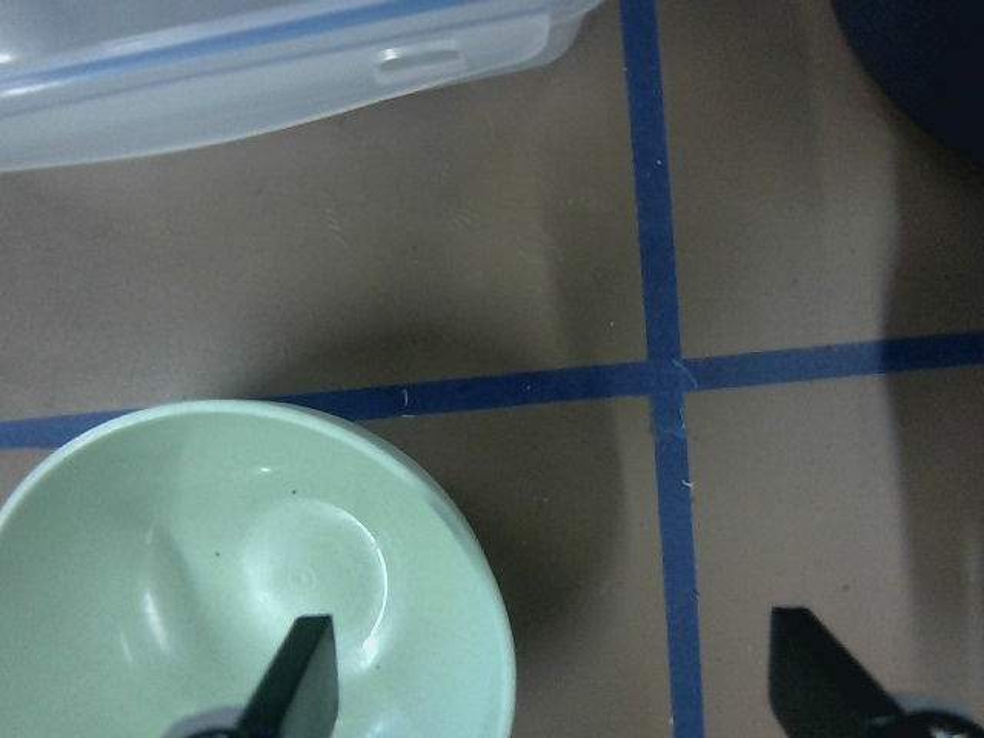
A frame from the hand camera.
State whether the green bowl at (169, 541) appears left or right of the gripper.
left
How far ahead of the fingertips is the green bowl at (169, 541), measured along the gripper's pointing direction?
0.059m
